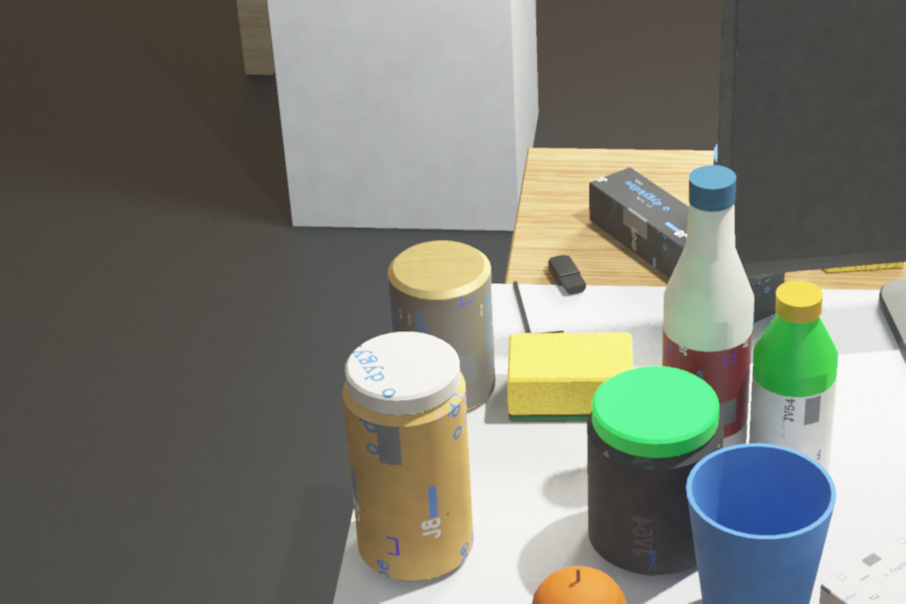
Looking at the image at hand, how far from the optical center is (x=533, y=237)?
1.608 m

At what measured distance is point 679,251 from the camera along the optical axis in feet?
4.977

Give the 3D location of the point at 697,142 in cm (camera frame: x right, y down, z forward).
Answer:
(38.9, -25.3, 304.7)

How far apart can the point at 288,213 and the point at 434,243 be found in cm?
155.0

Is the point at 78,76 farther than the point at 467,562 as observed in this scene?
Yes

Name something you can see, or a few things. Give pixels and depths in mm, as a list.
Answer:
- hex key (524, 312): 1508 mm
- plug (566, 274): 1538 mm

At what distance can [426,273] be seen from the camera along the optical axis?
1.369 meters

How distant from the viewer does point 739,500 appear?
1.212 m

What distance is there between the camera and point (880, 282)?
1528 millimetres

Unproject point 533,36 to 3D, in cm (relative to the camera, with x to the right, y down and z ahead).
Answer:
(12.7, -41.8, 301.8)

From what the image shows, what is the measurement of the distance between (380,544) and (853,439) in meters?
0.357

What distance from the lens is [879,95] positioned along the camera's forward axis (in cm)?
131.6

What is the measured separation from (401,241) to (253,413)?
17.64 inches

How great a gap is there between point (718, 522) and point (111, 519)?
1.292 m

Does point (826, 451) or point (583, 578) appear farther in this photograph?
point (826, 451)

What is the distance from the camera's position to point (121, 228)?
2917mm

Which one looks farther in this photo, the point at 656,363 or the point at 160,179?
the point at 160,179

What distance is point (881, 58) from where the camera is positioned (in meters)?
1.300
